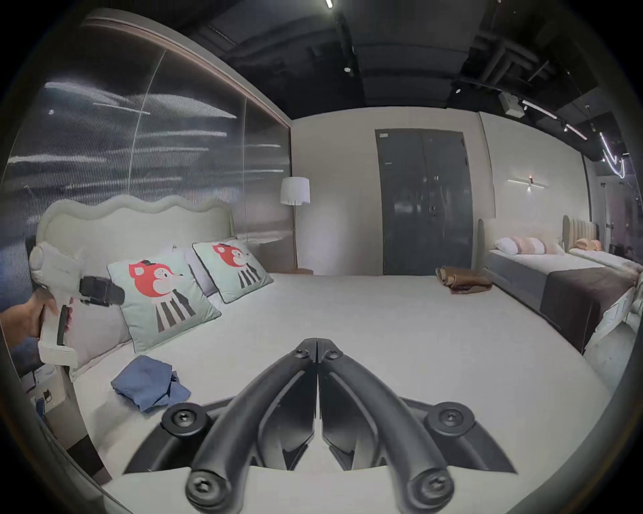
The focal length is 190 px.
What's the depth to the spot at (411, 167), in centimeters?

243.5 cm

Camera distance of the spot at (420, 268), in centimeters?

267.7 cm

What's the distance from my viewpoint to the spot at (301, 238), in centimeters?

307.4 cm

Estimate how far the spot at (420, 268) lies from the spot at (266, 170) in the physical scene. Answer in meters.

2.627 m

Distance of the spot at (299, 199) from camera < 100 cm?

no

